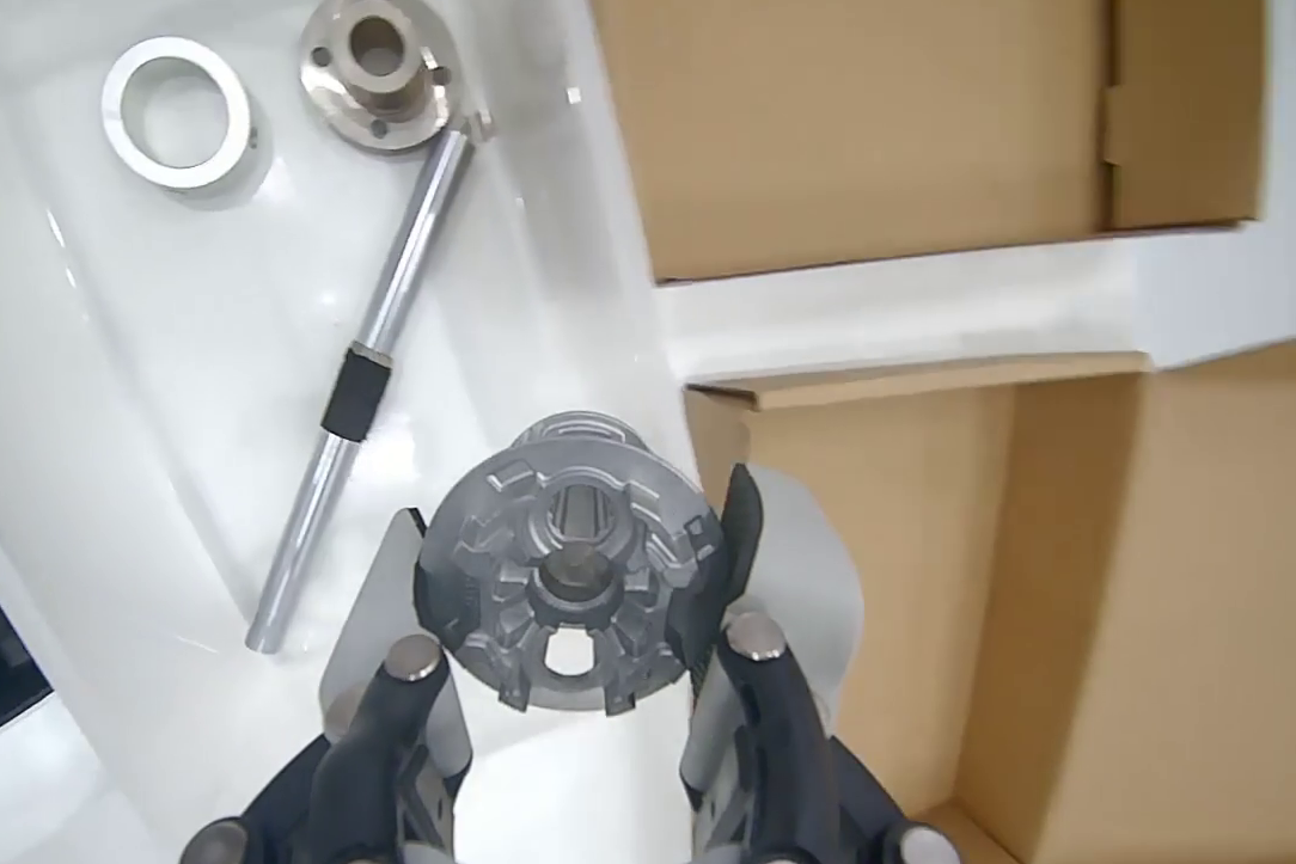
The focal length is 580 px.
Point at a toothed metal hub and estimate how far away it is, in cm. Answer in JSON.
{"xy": [570, 532], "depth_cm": 10.8}
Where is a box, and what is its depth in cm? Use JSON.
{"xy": [1118, 663], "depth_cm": 29.6}
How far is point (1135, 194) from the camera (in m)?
0.278
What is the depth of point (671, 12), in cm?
23.0
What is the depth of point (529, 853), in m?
0.326
